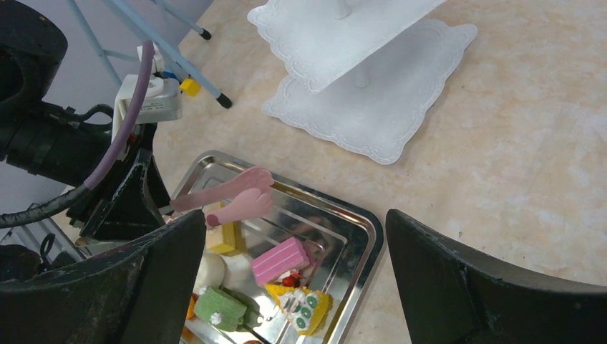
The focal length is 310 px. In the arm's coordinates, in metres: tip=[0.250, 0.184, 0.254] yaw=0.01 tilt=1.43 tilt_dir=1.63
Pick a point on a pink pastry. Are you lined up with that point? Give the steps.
Pink pastry: pixel (285, 258)
Going straight down, the gripper lands at: (377, 300)
Error right in the image: about -0.100 m
Error up in the image: about 0.050 m
Image right, in the arm's axes = (cos(yaw), sin(yaw)) = (cos(0.01), sin(0.01)) = (1.000, 0.010)
Image up, in the arm's axes = (-sin(yaw), cos(yaw)) = (-0.010, 1.000)
Move = error right * image right + error up * image up = -0.100 * (1.000, 0.010) + 0.050 * (-0.010, 1.000) = (-0.101, 0.049) m
Target = tip + move = (0.250, 0.184) + (-0.101, 0.049) = (0.149, 0.233) m
Length of the move = sqrt((-0.101)^2 + 0.049^2) = 0.112 m
Lined up (within 0.02 m)? 0.112 >= 0.02, so no
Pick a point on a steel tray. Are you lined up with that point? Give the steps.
Steel tray: pixel (338, 228)
Going straight down, the gripper lands at: (377, 300)
Error right in the image: about -0.038 m
Error up in the image: about 0.087 m
Image right, in the arm's axes = (cos(yaw), sin(yaw)) = (cos(0.01), sin(0.01)) = (1.000, 0.010)
Image up, in the arm's axes = (-sin(yaw), cos(yaw)) = (-0.010, 1.000)
Move = error right * image right + error up * image up = -0.038 * (1.000, 0.010) + 0.087 * (-0.010, 1.000) = (-0.039, 0.087) m
Target = tip + move = (0.250, 0.184) + (-0.039, 0.087) = (0.211, 0.271) m
Length of the move = sqrt((-0.039)^2 + 0.087^2) = 0.095 m
Lined up (within 0.02 m)? 0.095 >= 0.02, so no
